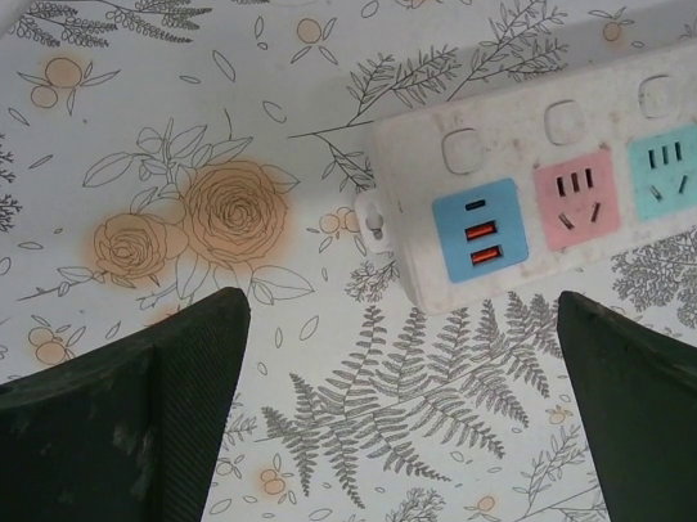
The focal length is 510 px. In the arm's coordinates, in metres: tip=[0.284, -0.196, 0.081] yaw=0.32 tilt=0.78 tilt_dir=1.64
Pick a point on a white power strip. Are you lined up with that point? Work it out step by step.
White power strip: at (482, 199)
Where the gripper would land if lowered straight down: (363, 260)
Gap right in the picture ~ 0.040 m
Gap up in the picture ~ 0.027 m
Picture right, in the arm's axes = (cos(yaw), sin(yaw)) = (cos(0.32), sin(0.32)) = (0.949, 0.315)
Picture up, in the arm's axes = (-sin(yaw), cos(yaw)) = (-0.315, 0.949)
Move = gap right * picture right + gap up * picture up = 0.040 * (0.949, 0.315) + 0.027 * (-0.315, 0.949) = (0.029, 0.038) m
Goal = tip + move = (0.284, -0.196) + (0.029, 0.038) = (0.313, -0.158) m
Distance to move = sqrt(0.029**2 + 0.038**2) = 0.048 m
Lined up (within 0.02 m)? 0.048 >= 0.02, so no
